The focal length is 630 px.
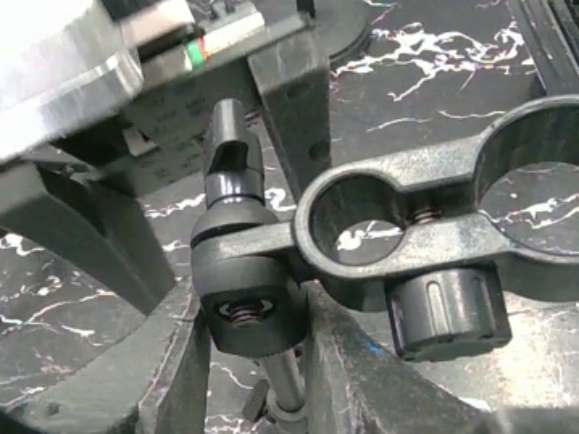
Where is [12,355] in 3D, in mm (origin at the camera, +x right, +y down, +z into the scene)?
(-206, 103, 461)

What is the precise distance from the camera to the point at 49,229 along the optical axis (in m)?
0.19

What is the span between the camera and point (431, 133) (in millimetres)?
516

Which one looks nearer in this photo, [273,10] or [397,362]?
[397,362]

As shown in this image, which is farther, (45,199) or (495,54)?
(495,54)

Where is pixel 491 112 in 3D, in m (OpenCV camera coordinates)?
(0.163, -0.085, 0.518)

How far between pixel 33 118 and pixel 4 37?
18mm

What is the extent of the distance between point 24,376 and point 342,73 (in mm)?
361

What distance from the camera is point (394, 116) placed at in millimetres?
531

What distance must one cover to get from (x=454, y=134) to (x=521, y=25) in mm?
140

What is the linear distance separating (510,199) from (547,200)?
0.03m

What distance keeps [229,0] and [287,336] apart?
581 millimetres

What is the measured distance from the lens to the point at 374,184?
10.4 cm

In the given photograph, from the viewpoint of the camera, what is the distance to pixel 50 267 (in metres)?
0.50

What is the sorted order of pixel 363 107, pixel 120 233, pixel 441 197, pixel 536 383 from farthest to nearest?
1. pixel 363 107
2. pixel 536 383
3. pixel 120 233
4. pixel 441 197

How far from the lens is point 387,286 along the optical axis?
9.9 cm

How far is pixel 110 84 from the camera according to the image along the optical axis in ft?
0.43

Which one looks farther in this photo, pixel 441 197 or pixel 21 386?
pixel 21 386

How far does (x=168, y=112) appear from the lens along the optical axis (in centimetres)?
19.2

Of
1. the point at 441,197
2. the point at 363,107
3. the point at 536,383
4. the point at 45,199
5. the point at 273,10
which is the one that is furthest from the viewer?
the point at 273,10

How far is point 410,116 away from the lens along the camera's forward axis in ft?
1.73

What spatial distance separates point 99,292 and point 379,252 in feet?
0.70

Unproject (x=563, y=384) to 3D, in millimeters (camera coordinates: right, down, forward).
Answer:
(170, 104, 395)
